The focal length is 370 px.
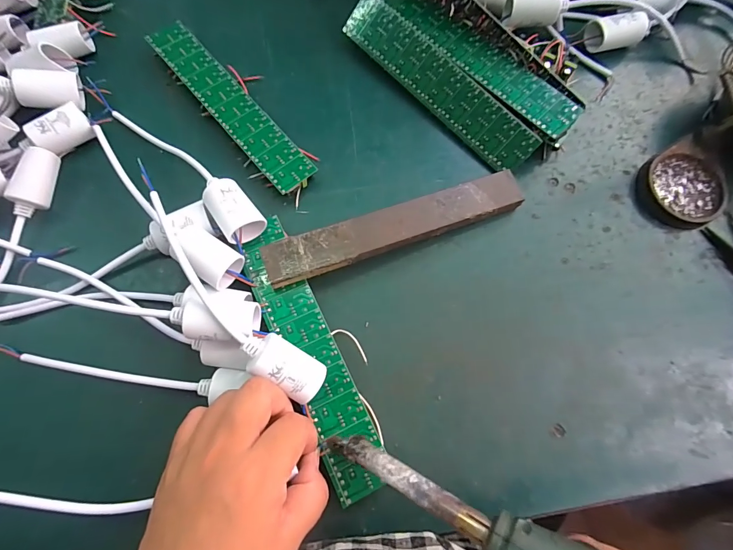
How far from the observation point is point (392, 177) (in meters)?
0.317

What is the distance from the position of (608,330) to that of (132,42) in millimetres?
487

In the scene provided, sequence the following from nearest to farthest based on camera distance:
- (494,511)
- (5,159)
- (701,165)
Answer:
(494,511)
(5,159)
(701,165)

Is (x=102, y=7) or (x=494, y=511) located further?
(x=102, y=7)

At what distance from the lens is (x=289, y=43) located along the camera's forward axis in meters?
0.350

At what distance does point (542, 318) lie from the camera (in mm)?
289

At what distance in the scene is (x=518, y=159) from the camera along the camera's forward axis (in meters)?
0.311

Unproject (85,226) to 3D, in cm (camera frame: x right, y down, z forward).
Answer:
(-25.4, -4.4, 32.9)

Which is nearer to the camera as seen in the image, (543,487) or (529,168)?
(543,487)

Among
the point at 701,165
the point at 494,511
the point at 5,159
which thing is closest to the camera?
the point at 494,511

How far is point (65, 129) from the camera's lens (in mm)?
291

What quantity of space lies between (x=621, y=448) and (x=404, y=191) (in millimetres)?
247

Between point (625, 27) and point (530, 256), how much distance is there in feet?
0.764

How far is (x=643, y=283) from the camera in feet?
0.978

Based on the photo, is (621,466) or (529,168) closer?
(621,466)

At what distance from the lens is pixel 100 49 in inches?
13.29

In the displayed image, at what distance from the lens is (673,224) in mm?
312

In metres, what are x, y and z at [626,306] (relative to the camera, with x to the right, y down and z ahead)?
(0.202, 0.024, 0.293)

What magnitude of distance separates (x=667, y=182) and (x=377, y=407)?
0.304 metres

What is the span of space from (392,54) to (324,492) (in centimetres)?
34.4

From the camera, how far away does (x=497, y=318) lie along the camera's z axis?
29.1cm

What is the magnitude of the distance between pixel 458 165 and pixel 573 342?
168 mm

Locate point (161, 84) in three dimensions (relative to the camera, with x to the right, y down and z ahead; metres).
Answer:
(-0.188, -0.174, 0.332)
